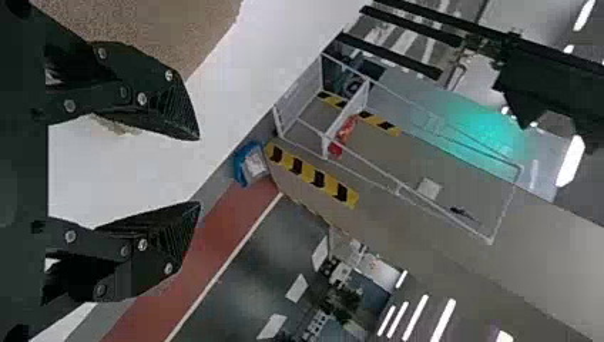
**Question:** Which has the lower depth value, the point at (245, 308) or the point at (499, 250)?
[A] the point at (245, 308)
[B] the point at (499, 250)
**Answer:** B

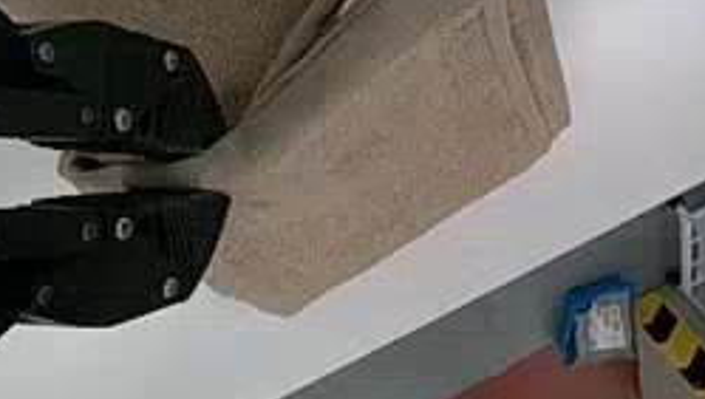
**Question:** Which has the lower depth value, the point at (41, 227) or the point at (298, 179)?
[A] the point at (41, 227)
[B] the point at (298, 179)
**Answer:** A

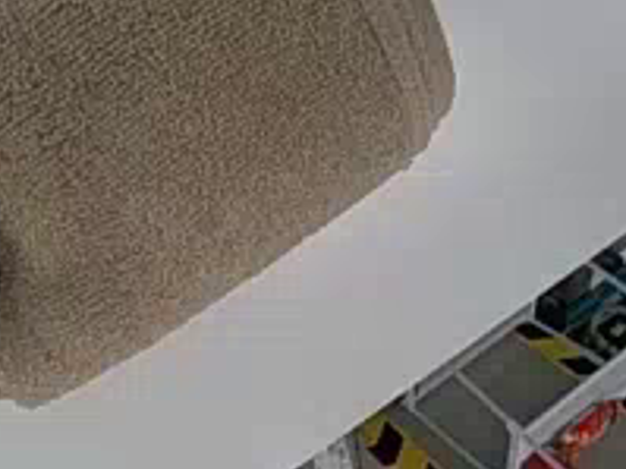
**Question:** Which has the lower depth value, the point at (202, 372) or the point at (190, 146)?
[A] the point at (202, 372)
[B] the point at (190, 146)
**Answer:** B

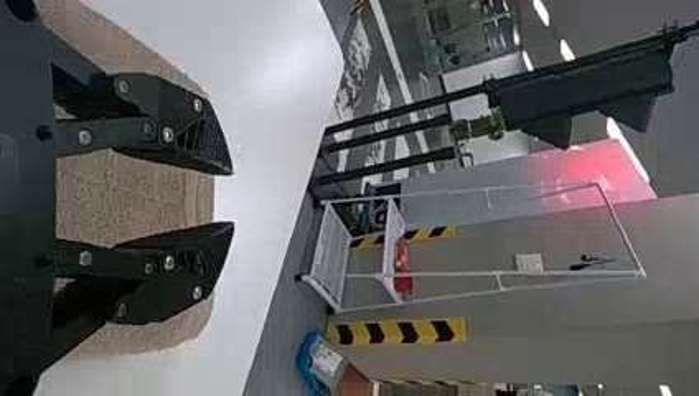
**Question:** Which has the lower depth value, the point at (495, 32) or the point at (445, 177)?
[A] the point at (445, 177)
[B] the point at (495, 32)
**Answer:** A

